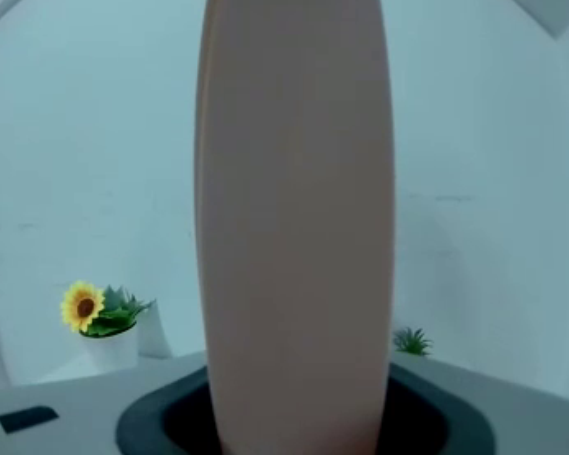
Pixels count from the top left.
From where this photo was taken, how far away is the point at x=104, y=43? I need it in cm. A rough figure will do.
48
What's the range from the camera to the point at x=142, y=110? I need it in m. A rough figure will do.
0.46
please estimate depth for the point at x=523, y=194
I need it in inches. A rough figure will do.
13
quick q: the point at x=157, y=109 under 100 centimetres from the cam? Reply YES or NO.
YES
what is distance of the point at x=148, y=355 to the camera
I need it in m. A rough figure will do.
0.46
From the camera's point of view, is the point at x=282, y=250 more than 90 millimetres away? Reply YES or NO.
NO
